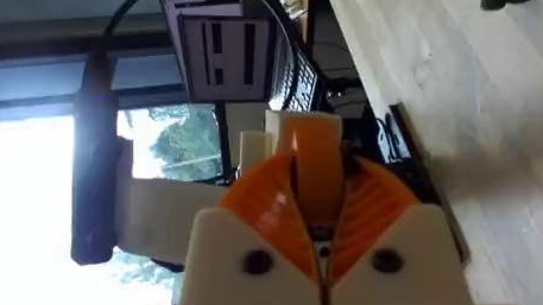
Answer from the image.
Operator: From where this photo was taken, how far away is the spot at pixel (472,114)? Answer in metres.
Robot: 0.340
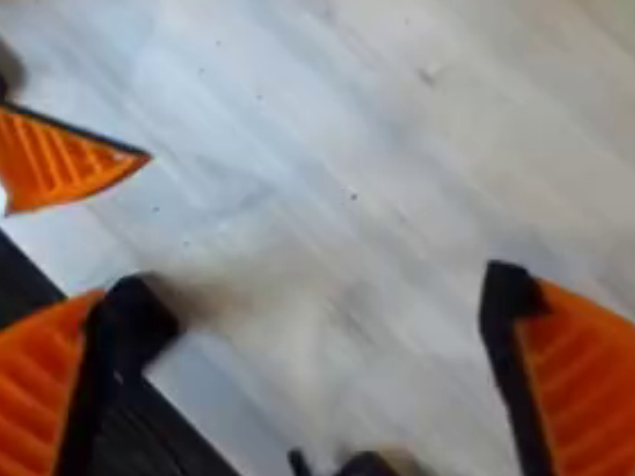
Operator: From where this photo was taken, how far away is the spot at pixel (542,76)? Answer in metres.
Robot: 0.442
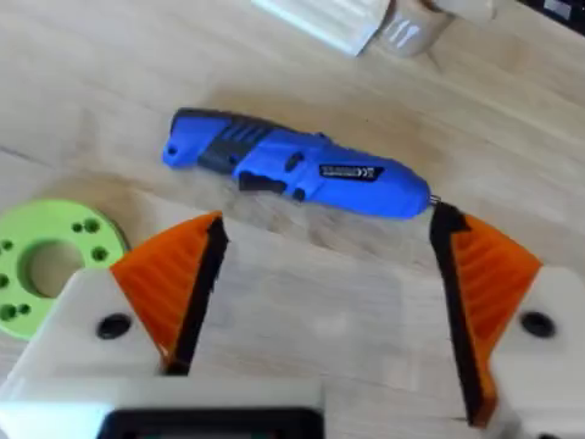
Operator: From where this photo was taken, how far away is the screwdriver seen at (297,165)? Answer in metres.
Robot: 0.319
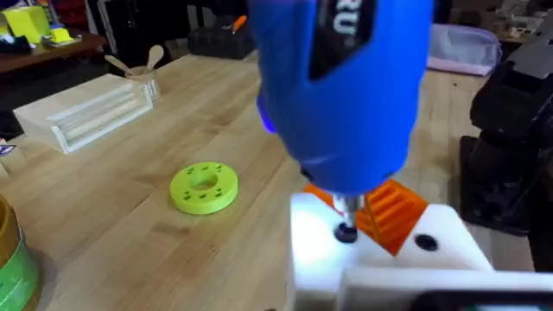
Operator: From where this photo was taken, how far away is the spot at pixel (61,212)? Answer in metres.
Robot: 0.399
